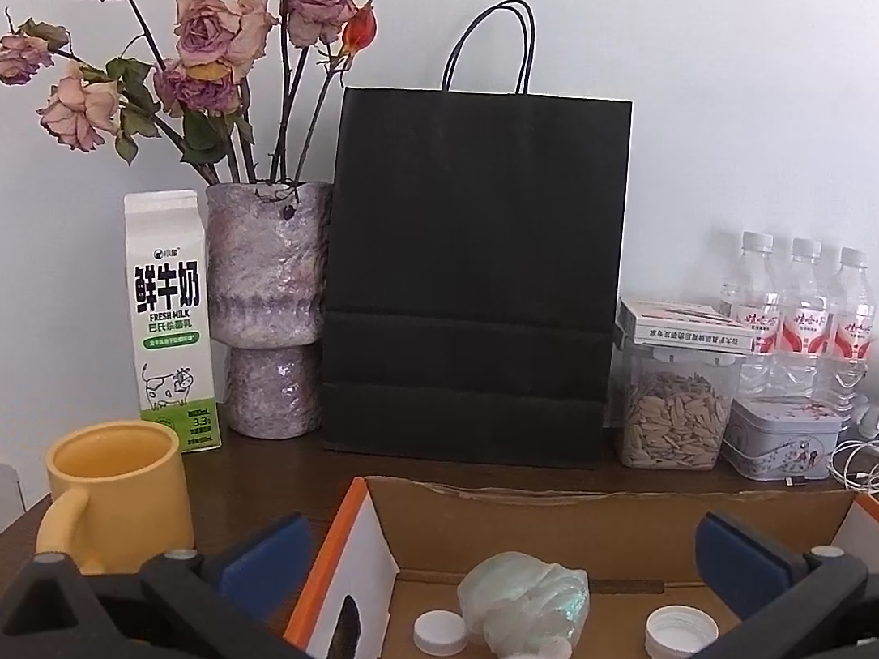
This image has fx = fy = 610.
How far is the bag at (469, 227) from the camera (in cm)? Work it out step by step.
Actual span ≈ 24.9 cm
Endpoints: (333, 216), (619, 241)
Span in the image = √((619 - 333)² + (241 - 216)²) = 287 px
Distance = focal length · actual span / span in the image = 610 · 24.9 / 287 = 52.9 cm
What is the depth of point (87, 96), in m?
0.36
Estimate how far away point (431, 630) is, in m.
0.31
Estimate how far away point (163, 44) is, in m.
0.54
